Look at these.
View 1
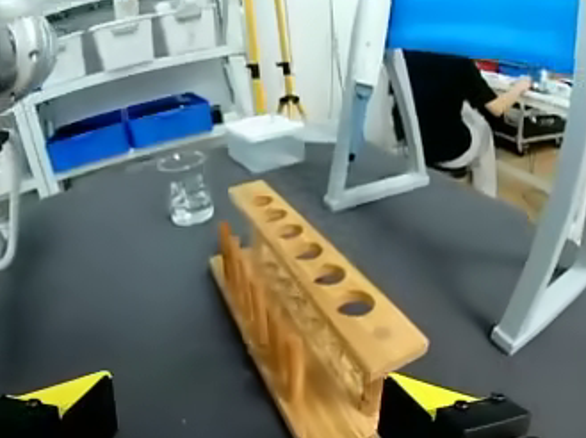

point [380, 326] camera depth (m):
0.2
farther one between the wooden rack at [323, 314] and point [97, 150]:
point [97, 150]
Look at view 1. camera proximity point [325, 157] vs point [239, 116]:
point [325, 157]
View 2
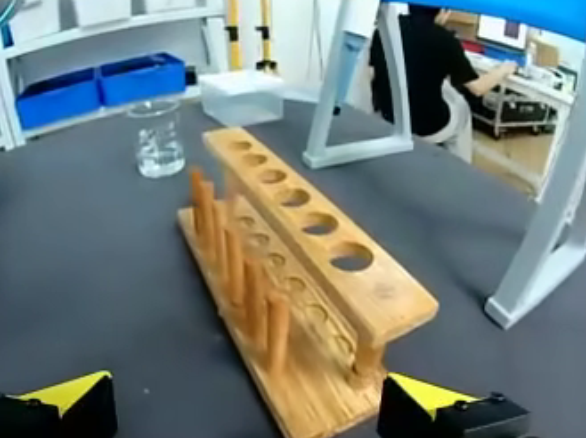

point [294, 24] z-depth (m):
2.4
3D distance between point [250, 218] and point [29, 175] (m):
0.4
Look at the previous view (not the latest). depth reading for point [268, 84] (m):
2.4
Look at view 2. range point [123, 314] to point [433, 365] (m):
0.2
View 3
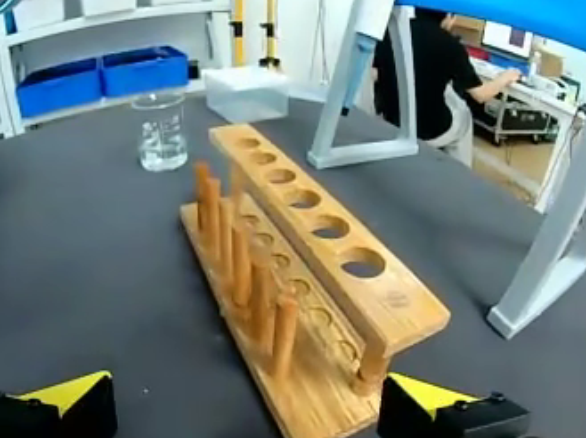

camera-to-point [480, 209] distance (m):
0.4
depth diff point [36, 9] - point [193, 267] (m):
0.9
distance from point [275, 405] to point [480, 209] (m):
0.3
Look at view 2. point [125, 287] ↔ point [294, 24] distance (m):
2.5
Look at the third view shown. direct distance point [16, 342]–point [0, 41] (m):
1.7
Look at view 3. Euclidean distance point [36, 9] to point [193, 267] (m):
1.7
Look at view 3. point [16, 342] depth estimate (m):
0.2
